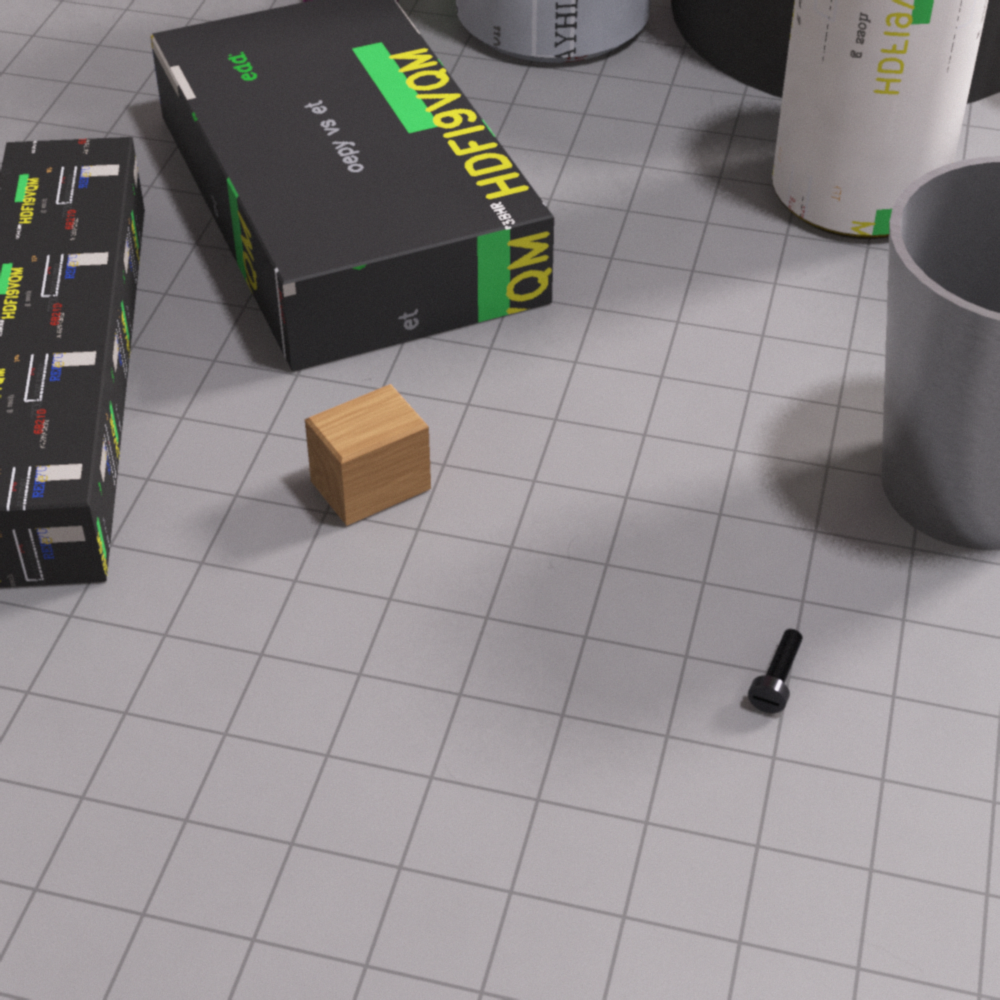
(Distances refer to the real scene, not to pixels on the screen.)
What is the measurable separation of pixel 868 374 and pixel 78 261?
0.891ft

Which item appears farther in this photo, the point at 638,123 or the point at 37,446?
the point at 638,123

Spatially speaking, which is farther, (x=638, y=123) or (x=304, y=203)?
(x=638, y=123)

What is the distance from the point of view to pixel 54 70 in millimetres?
759

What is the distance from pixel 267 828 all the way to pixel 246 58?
329mm

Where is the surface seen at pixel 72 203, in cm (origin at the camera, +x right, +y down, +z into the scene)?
(-15.0, -10.4, 63.5)

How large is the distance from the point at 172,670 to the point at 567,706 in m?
0.116

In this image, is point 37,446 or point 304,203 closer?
point 37,446

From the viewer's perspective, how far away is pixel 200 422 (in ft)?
1.985

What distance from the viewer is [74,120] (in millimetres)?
733

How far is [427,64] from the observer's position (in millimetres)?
690

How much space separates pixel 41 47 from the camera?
77.2 cm

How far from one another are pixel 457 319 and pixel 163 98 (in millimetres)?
173

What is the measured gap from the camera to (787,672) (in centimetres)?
52.1

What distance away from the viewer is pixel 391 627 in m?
0.541

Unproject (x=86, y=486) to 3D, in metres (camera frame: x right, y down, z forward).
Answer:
(-0.122, -0.004, 0.535)

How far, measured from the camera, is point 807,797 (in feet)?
1.633
